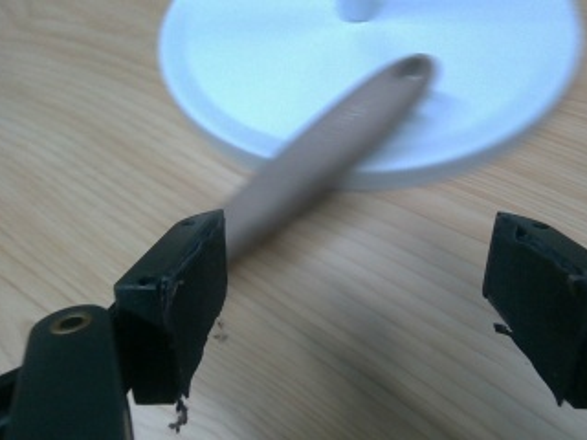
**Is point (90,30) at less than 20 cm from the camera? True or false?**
False

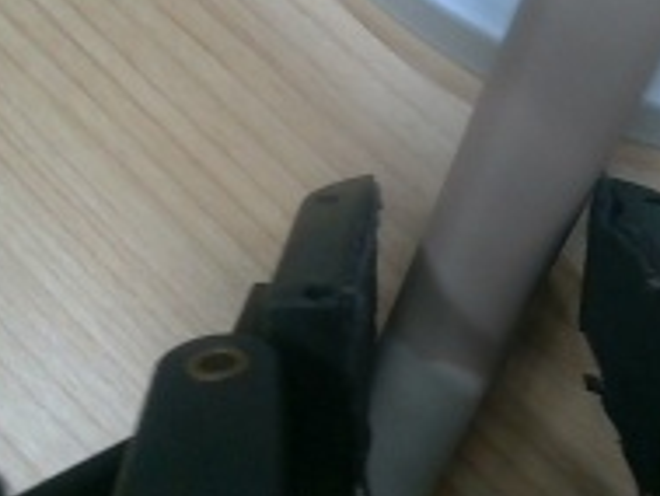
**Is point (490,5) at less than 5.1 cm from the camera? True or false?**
False

